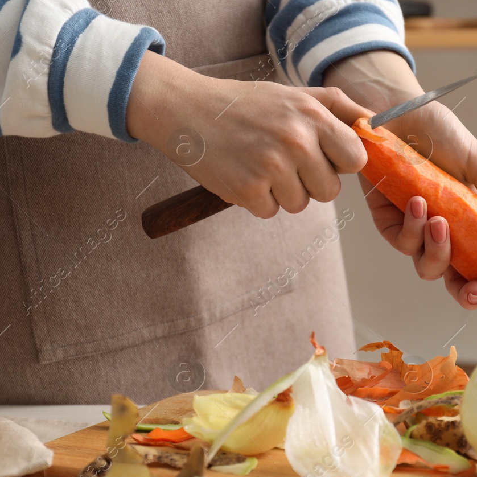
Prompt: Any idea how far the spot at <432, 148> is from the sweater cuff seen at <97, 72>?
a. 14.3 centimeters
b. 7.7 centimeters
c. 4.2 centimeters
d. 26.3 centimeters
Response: d.

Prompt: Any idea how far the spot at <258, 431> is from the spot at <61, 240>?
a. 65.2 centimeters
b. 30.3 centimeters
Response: b.

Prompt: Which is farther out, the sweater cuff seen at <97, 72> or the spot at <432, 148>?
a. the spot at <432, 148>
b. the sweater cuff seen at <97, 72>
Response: a.

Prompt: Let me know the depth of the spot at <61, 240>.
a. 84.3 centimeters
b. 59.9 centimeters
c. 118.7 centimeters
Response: a.

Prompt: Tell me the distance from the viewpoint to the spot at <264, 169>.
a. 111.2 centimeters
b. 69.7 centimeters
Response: b.

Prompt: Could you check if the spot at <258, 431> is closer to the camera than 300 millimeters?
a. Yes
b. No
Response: b.

